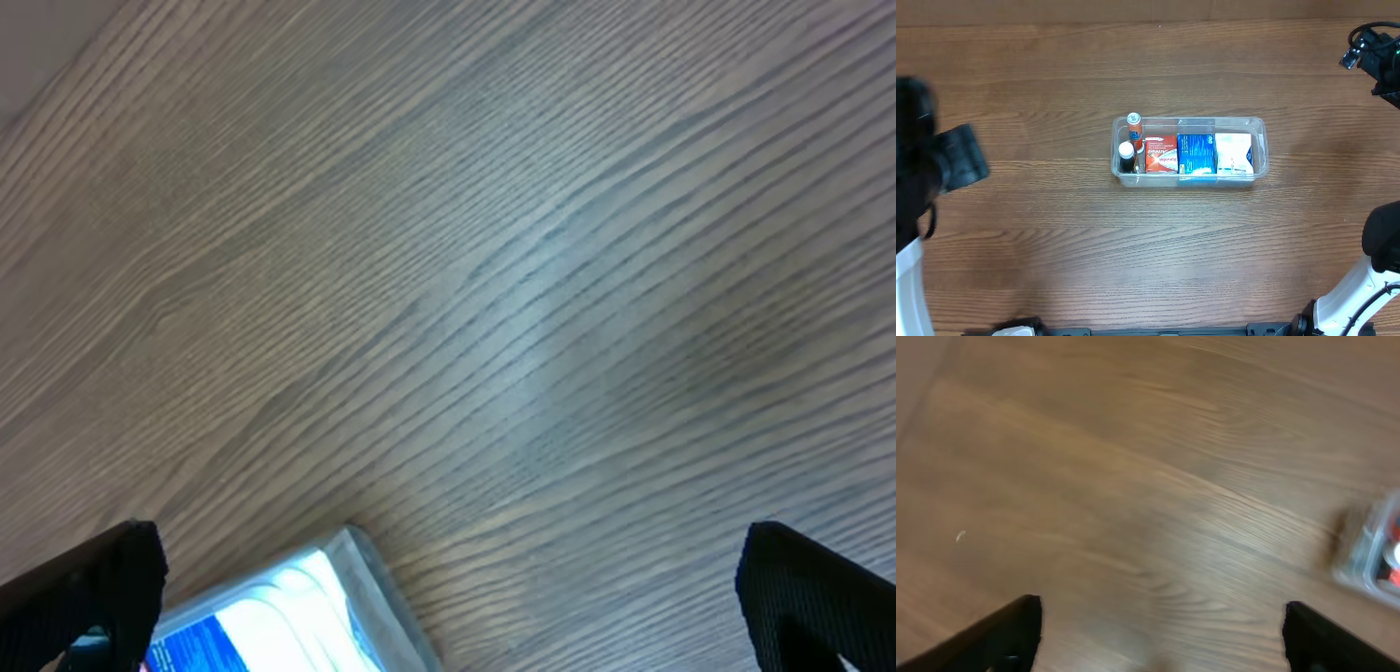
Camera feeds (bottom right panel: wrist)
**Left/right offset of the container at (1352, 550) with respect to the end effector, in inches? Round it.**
It's 10in to the right.

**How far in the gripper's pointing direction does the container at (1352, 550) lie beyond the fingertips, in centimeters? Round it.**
Approx. 26cm.

